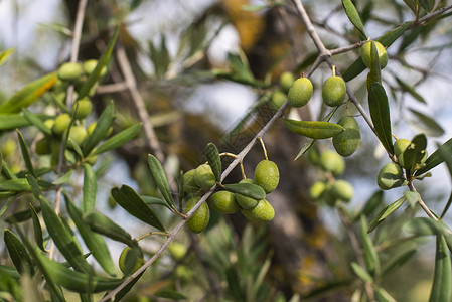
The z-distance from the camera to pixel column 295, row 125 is 28.0 cm.
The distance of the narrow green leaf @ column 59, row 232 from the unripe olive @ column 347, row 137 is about 13.4 cm.
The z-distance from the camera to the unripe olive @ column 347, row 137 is 28.0 cm.
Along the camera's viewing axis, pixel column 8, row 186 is 31.7 cm out.
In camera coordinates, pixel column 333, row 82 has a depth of 28.2 cm.
